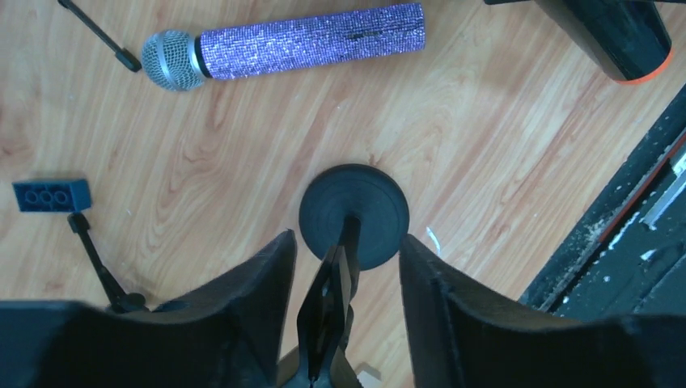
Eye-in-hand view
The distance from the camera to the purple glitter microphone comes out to 11.1 inches.
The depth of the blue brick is 13.8 inches.
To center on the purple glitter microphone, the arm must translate left.
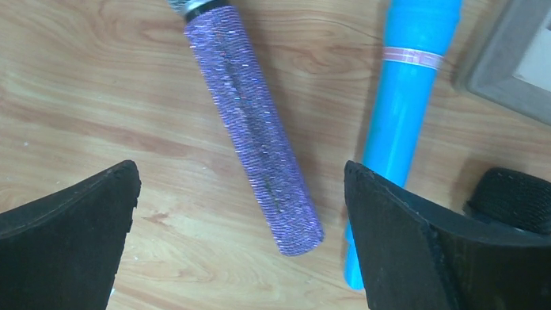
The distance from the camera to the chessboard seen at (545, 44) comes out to 8.3 inches.
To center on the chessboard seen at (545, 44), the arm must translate right.
